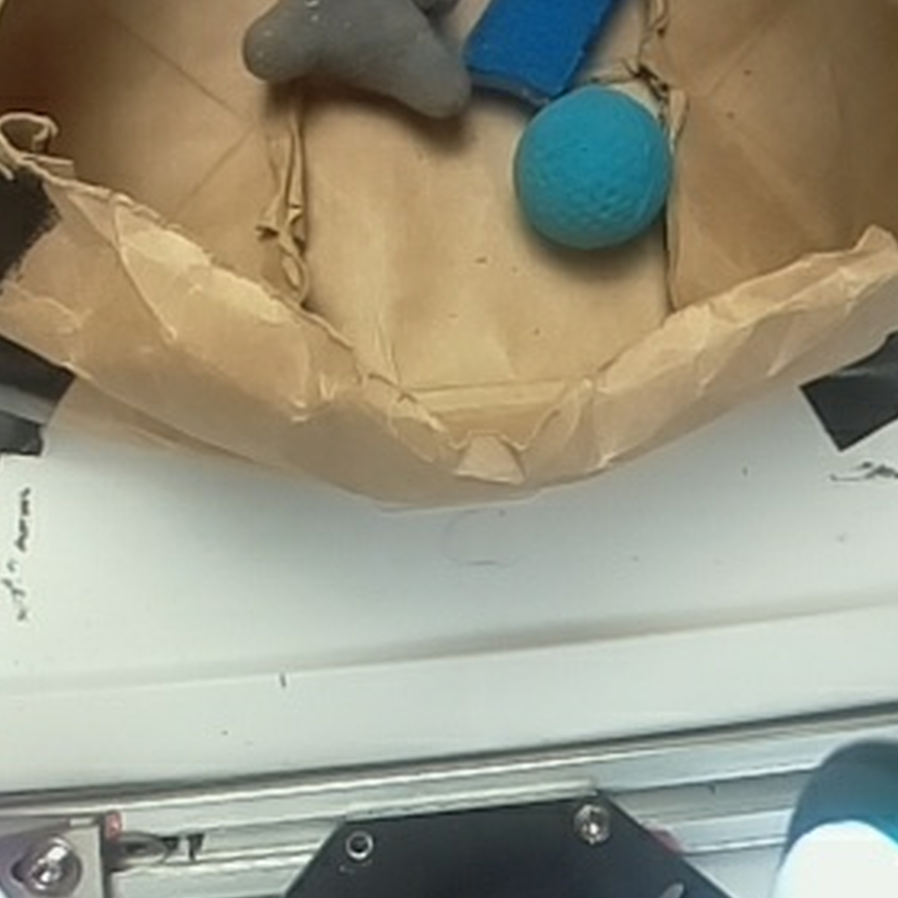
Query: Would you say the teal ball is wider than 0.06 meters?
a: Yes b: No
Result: b
